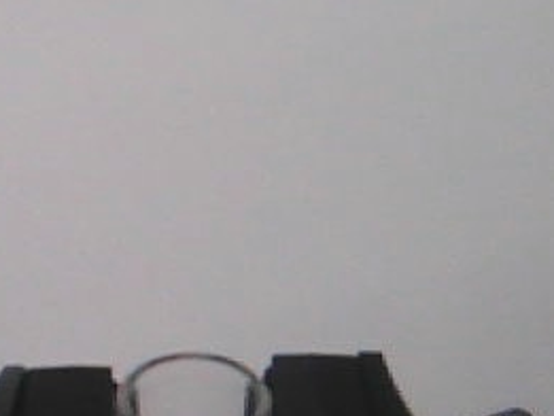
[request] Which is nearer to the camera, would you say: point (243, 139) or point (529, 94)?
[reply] point (243, 139)
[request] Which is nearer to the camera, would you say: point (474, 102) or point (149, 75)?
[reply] point (149, 75)
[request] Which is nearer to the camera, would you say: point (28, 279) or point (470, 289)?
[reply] point (28, 279)
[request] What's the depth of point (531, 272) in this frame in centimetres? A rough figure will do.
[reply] 88
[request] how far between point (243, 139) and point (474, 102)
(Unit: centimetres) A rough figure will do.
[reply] 20
